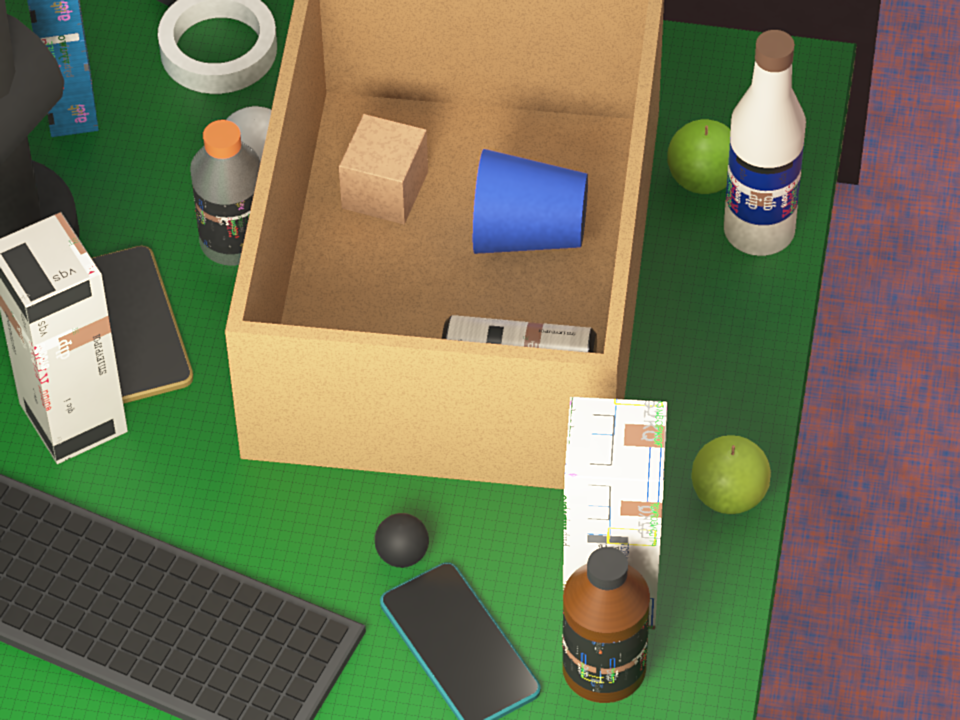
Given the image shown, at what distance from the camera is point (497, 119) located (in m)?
2.93

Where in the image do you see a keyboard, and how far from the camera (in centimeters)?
(160, 617), 262.1 centimeters

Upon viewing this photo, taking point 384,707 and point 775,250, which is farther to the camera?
point 775,250

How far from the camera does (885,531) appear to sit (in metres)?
3.43

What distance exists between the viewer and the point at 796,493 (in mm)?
3455

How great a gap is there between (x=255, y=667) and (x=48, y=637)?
0.534ft

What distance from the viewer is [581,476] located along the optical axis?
2465mm

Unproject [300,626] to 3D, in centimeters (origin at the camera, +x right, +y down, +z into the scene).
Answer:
(-13.8, 20.5, 261.1)

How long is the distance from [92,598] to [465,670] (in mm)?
296

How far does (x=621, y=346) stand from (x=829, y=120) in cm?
42.0

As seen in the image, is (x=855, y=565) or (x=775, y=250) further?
(x=855, y=565)

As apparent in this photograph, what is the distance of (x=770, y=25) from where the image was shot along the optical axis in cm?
351.6

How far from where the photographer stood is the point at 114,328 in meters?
2.79

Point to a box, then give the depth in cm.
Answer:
(59, 338), 260.6 cm

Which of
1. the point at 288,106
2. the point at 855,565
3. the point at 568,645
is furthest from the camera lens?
the point at 855,565

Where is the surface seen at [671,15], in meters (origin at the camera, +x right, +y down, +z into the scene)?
(0.199, -0.358, 3.530)

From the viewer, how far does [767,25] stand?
3517 millimetres

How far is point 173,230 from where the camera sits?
2.87m

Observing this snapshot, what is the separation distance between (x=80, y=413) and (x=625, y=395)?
440mm
